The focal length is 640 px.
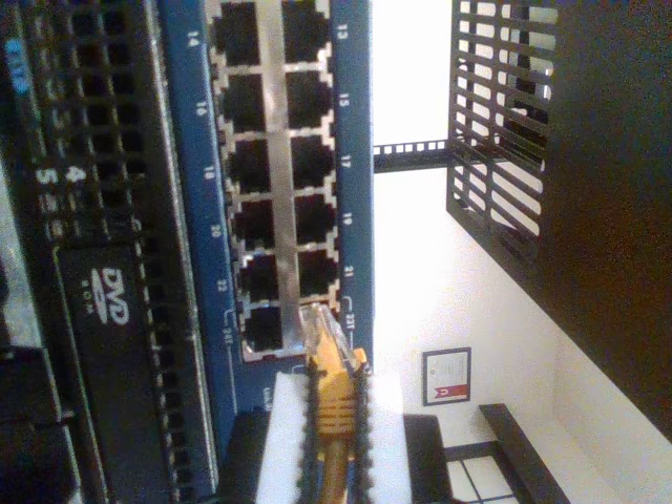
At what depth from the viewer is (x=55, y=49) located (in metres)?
0.12

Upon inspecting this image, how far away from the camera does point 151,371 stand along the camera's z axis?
0.14 metres

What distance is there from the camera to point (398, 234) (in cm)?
336.3

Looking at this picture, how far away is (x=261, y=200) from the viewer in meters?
0.15

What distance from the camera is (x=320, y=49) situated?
13.6 centimetres

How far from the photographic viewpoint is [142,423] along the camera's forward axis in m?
0.15

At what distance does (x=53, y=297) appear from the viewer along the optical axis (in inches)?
5.28

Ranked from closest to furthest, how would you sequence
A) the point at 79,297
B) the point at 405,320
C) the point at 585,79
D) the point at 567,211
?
the point at 79,297 → the point at 585,79 → the point at 567,211 → the point at 405,320

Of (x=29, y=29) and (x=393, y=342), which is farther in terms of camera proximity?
(x=393, y=342)

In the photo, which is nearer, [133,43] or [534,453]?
[133,43]

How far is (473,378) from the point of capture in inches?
154.68

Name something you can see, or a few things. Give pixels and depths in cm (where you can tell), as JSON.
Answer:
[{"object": "blue switch", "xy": [349, 158], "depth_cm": 14.6}, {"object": "DVD drive", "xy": [106, 305], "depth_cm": 13.7}, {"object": "yellow-orange cable", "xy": [334, 403]}, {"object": "clear plug", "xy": [317, 327]}]

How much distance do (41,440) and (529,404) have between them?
166.75 inches

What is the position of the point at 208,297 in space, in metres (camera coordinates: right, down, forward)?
(-0.032, 0.011, 0.152)

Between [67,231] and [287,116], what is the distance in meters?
0.05

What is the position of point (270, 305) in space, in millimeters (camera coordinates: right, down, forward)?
(-18, 14, 157)

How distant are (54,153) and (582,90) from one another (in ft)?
0.95

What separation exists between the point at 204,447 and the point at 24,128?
0.275 feet
